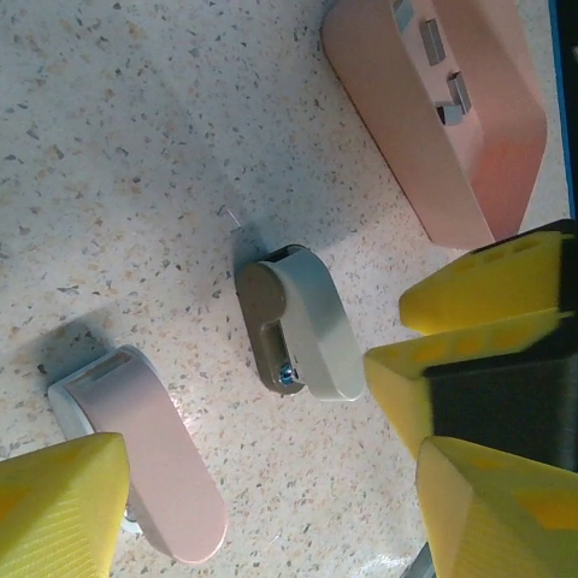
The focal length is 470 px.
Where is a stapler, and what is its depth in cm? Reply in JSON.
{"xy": [304, 342], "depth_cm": 18.6}
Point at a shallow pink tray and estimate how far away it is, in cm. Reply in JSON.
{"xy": [435, 169], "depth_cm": 24.9}
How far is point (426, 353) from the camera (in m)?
0.137
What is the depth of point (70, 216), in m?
0.151
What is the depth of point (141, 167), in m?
0.168
